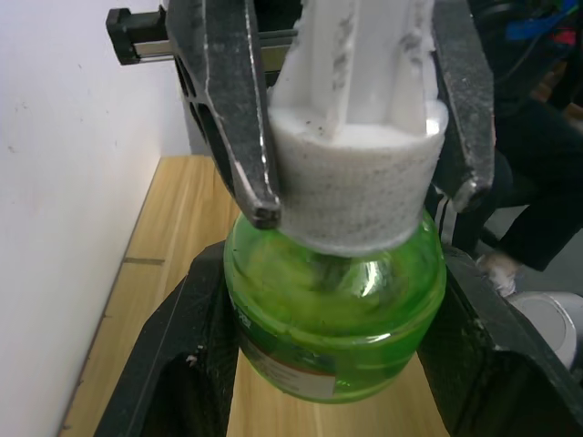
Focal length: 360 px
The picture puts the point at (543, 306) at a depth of 334 mm.
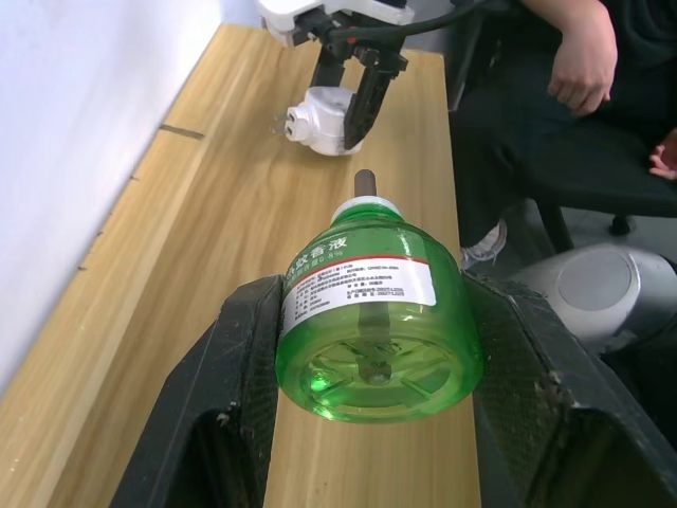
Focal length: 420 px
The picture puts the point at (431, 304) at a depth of 76 mm.
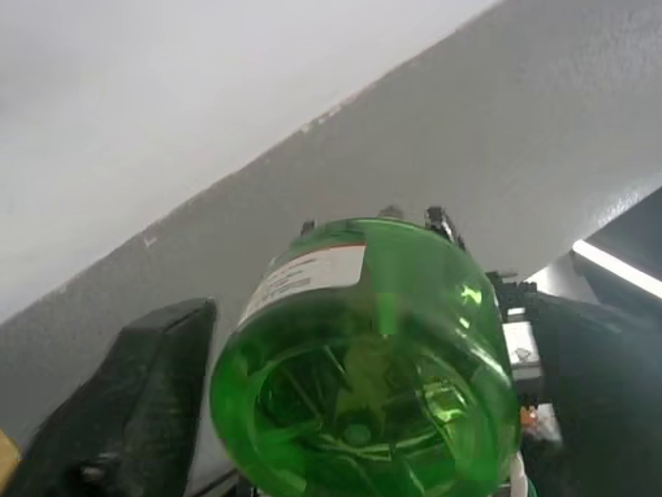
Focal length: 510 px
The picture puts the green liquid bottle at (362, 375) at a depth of 79 mm.
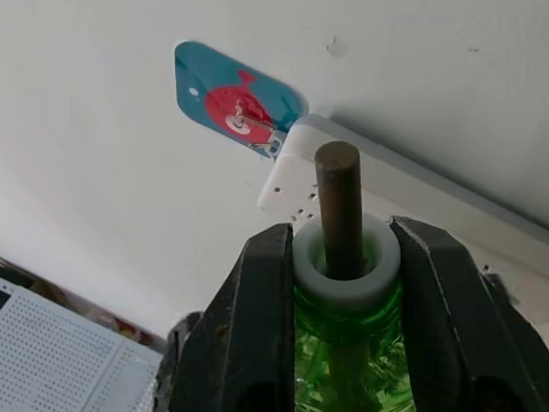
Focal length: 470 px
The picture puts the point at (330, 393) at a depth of 95 mm.
